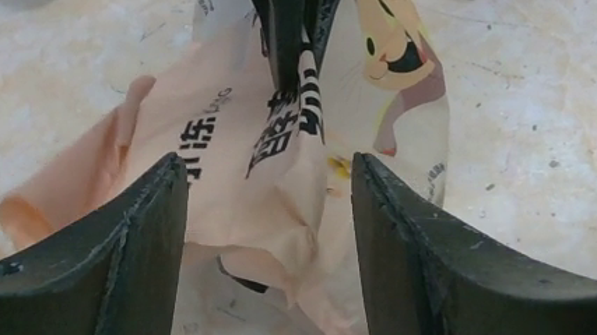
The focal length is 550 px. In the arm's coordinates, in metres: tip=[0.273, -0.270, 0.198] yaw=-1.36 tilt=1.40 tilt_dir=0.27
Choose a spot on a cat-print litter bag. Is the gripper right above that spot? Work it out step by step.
Cat-print litter bag: at (267, 154)
Where the gripper would land: (276, 175)
Gap right in the image ≈ -0.006 m
Gap up in the image ≈ 0.011 m
Image right, in the arm's axes = (cos(yaw), sin(yaw)) = (cos(-1.36), sin(-1.36)) = (0.209, -0.978)
Image up, in the arm's axes = (-sin(yaw), cos(yaw)) = (0.978, 0.209)
Move = gap right · image right + gap up · image up = -0.006 · (0.209, -0.978) + 0.011 · (0.978, 0.209) = (0.010, 0.008) m
Target = tip + move = (0.273, -0.270) + (0.010, 0.008) = (0.283, -0.262) m
Length of the move = √(0.010² + 0.008²) = 0.013 m
Lined up (within 0.02 m)? 0.013 < 0.02, so yes
